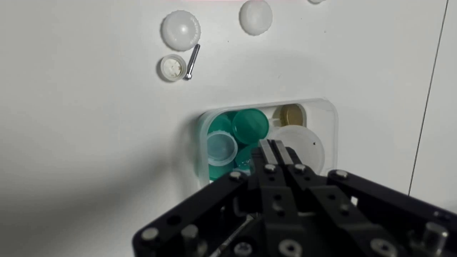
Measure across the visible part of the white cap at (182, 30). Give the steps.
Physical size ~ 4.1 cm
Endpoints: (161, 30), (200, 30)
Size in the image = 200 - 161 = 39 px
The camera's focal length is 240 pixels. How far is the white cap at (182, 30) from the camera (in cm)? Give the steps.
Distance = focal length * physical size / size in the image = 240 * 4.1 / 39 = 25.2 cm
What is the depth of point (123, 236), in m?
0.27
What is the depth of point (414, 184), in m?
0.51
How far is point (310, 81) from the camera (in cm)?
34.8
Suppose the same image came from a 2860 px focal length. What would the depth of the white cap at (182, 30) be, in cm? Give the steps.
Distance = focal length * physical size / size in the image = 2860 * 4.1 / 39 = 300.7 cm
